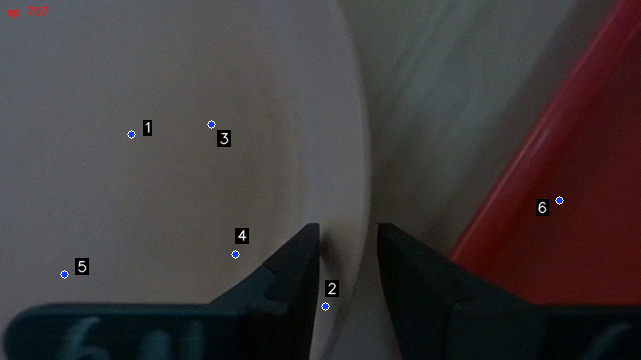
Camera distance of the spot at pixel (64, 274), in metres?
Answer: I'd estimate 0.125 m.
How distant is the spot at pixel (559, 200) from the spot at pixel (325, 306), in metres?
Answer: Roughly 0.094 m.
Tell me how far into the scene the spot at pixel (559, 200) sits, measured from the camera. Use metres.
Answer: Maybe 0.118 m.
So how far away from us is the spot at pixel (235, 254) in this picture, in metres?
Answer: Roughly 0.122 m.
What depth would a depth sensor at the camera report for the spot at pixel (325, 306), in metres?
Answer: Its depth is about 0.109 m.
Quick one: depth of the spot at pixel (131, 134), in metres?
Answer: About 0.122 m.
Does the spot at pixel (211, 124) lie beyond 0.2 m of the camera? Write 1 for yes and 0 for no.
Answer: 0
